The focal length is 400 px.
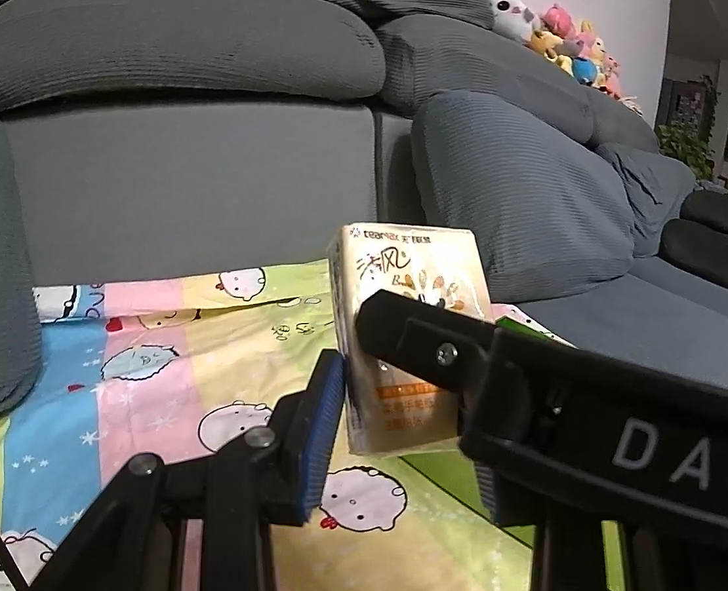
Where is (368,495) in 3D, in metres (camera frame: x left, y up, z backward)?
(0.000, -0.163, -0.301)

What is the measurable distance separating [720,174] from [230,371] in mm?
4937

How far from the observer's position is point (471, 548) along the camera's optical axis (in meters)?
0.253

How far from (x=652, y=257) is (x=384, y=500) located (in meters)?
1.228

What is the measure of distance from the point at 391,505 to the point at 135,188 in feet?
1.666

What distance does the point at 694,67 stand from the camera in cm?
283.5

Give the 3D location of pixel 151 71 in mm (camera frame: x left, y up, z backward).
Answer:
(300, 292, -430)

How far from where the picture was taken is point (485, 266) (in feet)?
1.858

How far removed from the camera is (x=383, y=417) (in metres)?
0.112

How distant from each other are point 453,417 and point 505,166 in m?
0.538

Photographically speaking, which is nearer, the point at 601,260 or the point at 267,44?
the point at 267,44

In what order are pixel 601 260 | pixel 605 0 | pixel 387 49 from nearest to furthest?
pixel 387 49 < pixel 601 260 < pixel 605 0

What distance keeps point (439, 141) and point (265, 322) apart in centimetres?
37.0

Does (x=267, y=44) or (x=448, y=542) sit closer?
(x=448, y=542)

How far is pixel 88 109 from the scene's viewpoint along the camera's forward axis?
1.407 feet

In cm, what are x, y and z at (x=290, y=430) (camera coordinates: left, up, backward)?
(1.7, -3.1, -8.8)

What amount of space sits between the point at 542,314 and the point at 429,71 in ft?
1.560

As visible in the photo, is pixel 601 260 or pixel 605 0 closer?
pixel 601 260

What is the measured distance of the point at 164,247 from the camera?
0.532 metres

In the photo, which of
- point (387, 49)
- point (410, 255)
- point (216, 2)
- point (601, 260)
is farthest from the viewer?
point (601, 260)

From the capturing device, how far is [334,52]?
1.805 feet

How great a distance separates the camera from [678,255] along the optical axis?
1.023 meters

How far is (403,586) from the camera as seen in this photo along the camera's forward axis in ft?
0.742
